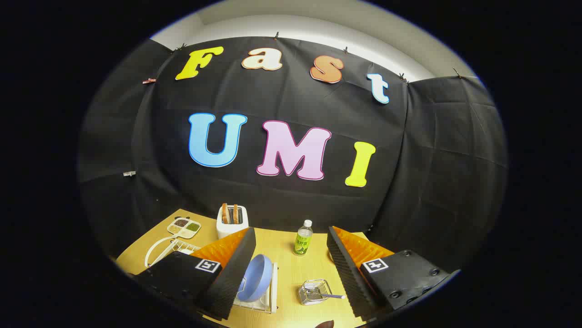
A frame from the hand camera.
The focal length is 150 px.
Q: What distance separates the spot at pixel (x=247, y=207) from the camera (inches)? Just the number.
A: 29.0
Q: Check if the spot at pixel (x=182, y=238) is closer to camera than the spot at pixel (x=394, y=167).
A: yes
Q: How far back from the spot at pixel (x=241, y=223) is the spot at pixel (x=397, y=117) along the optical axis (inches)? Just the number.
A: 12.2
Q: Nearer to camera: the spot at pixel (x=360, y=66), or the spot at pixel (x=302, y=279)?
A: spot at pixel (x=302, y=279)
